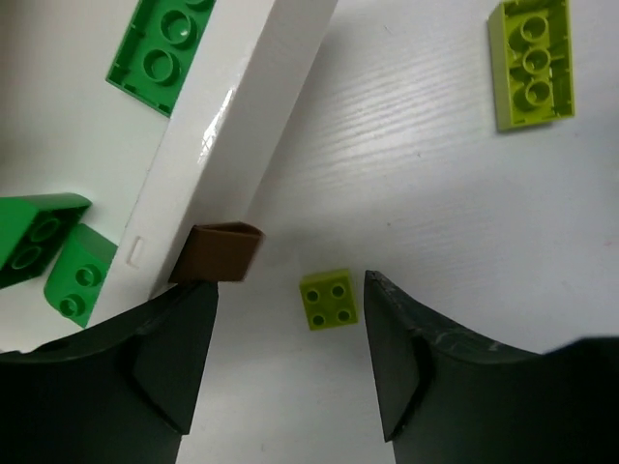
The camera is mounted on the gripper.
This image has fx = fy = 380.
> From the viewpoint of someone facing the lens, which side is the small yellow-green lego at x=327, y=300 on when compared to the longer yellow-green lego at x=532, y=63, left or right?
right
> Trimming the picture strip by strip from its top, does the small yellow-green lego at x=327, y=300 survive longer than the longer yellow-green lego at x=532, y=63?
yes
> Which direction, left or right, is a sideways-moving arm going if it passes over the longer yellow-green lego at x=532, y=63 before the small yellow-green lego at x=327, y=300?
left
